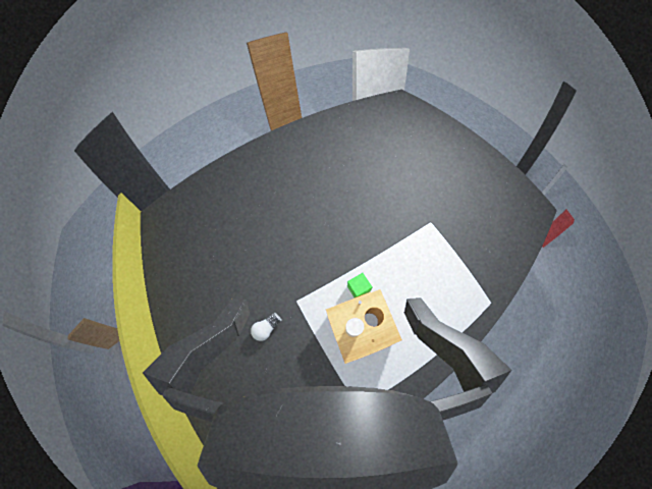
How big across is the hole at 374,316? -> 3.8 centimetres.
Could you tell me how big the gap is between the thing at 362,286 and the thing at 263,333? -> 16.5 centimetres.
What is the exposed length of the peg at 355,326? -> 6.0 centimetres.
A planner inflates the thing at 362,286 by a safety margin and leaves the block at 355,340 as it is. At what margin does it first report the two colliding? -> 0.9 centimetres.
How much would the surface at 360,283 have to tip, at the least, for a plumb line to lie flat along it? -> 90°.
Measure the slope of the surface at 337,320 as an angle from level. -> 0°.
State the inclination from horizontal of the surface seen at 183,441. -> 90°.
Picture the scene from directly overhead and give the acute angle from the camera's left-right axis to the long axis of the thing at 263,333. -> 42°.
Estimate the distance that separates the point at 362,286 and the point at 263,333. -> 23.2 centimetres.
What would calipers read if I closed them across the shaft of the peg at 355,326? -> 2.7 centimetres.
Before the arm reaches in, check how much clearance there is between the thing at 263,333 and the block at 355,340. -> 10.0 centimetres.
